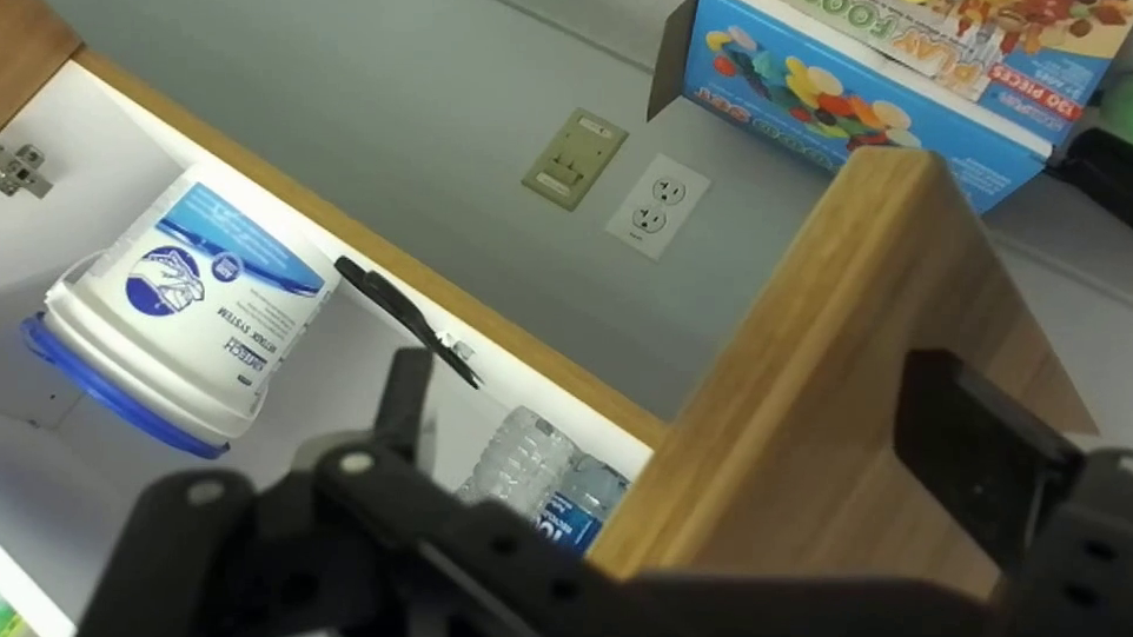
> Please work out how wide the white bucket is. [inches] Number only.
6.4
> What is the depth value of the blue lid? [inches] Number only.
25.7
